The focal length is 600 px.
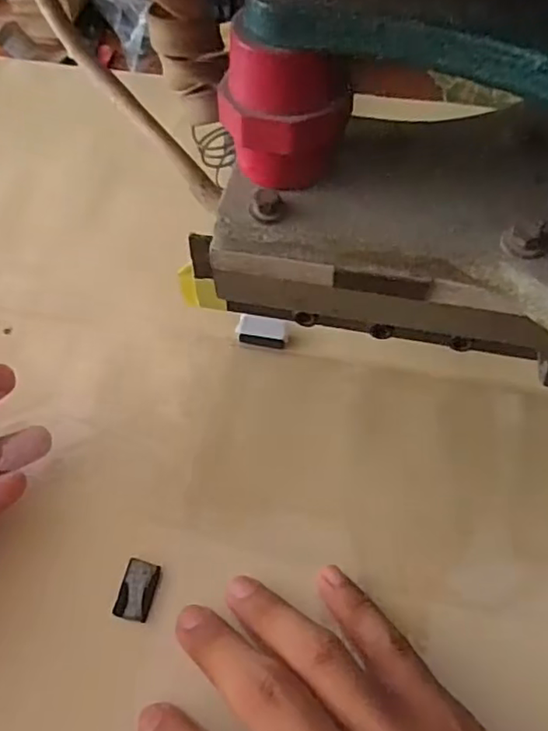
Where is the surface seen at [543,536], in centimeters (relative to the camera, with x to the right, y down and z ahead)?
(11.1, 7.1, 24.7)

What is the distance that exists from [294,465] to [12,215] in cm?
23.9

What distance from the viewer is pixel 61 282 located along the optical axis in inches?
13.35

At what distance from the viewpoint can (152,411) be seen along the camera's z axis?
28.4 centimetres

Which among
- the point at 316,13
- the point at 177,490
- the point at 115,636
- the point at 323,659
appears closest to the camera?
the point at 316,13

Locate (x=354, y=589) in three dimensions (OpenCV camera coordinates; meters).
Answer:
(0.031, 0.086, 0.229)

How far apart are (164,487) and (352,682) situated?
112mm

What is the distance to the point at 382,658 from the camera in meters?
0.207

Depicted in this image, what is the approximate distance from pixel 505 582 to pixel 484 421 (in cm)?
7.2

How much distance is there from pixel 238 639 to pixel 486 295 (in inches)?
5.59

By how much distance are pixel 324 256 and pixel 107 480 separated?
0.465 ft

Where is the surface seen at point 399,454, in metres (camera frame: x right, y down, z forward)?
(0.056, 0.040, 0.266)

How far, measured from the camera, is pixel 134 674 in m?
0.225

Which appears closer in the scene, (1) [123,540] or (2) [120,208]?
(1) [123,540]

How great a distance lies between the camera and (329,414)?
0.916 feet

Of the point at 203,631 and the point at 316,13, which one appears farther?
the point at 203,631

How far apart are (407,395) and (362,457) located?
0.124ft

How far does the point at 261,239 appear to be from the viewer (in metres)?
0.189

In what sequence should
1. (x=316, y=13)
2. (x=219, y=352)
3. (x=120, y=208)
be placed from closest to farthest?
(x=316, y=13) < (x=219, y=352) < (x=120, y=208)

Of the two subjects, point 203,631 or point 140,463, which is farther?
point 140,463

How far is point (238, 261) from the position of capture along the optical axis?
20.0cm

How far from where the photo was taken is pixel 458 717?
19.5 centimetres

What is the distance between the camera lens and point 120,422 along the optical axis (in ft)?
0.915
